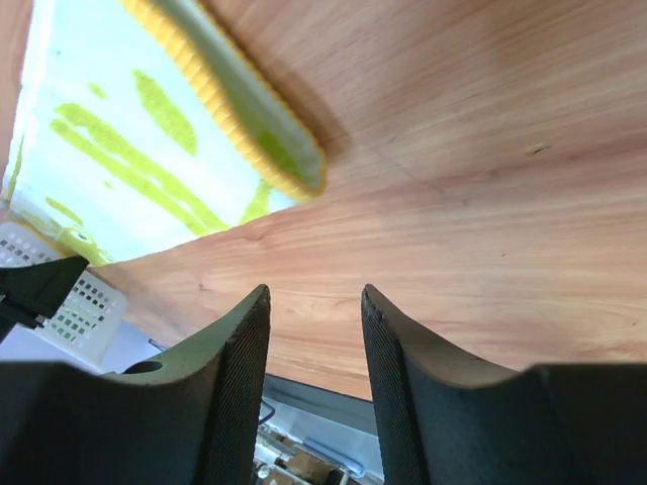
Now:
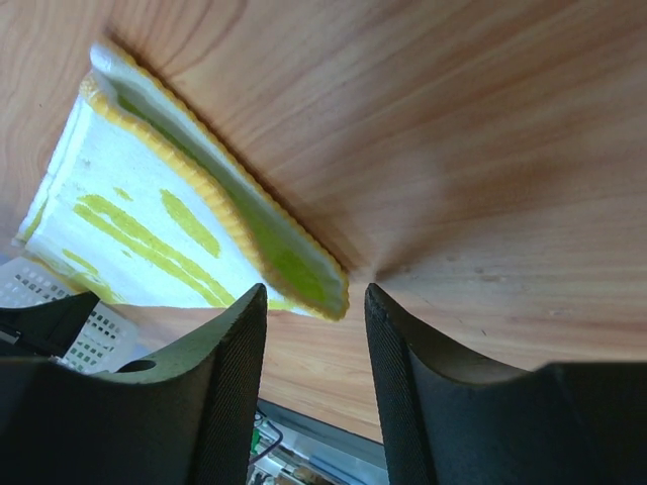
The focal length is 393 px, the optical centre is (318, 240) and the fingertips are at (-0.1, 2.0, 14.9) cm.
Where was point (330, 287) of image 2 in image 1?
[304, 165]
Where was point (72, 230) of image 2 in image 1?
[51, 163]
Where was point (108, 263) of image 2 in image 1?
[91, 204]
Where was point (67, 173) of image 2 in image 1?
[40, 76]
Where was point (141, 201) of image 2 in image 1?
[115, 96]
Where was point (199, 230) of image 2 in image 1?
[175, 121]
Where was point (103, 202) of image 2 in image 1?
[79, 111]
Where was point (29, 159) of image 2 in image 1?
[4, 76]
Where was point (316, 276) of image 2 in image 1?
[295, 159]
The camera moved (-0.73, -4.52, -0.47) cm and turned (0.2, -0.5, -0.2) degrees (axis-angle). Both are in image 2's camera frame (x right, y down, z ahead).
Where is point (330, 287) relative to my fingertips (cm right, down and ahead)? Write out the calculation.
In image 1: (304, 165)
Lens distortion: small
With the camera's turn undone = (304, 165) rotated by (-0.2, 0.5, 0.2) degrees = (308, 166)
Shift in y = 166 − 287 = -121 px
Pixels from centre = 166 − 240 = -74 px
Depth = (focal length × move down − pixels from centre × move ahead) ÷ shift = (393 × (-4.52) − (-74) × (-0.47)) ÷ (-121) = (-1776.36 − 34.78) ÷ (-121) = -1811.14 ÷ (-121) = 15.0 cm
Right of the camera = (x − centre x) × depth ÷ focal length = (330 − 318) × 15.0 ÷ 393 = 0.5 cm
Down from the camera = (y − centre y) × depth ÷ focal length = (287 − 240) × 15.0 ÷ 393 = 1.8 cm
Offset = (right, down, depth) − fingertips = (0.5, 1.8, 15.0) − (-0.1, 2.0, 14.9) = (0.6, -0.2, 0.1) cm
Between the fingers? yes
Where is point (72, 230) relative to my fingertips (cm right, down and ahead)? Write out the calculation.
In image 1: (51, 163)
Lens distortion: small
With the camera's turn undone = (51, 163) rotated by (-0.2, 0.5, 0.2) degrees = (56, 164)
Shift in y = 164 − 230 = -66 px
Pixels from centre = 164 − 240 = -76 px
Depth = (focal length × move down − pixels from centre × move ahead) ÷ shift = (393 × (-4.52) − (-76) × (-0.47)) ÷ (-66) = (-1776.36 − 35.72) ÷ (-66) = -1812.08 ÷ (-66) = 27.5 cm
Right of the camera ≈ -17.5 cm
Down from the camera ≈ -0.7 cm
Offset = (right, down, depth) − fingertips = (-17.5, -0.7, 27.5) − (-0.1, 2.0, 14.9) = (-17.4, -2.7, 12.6) cm
Between the fingers? no
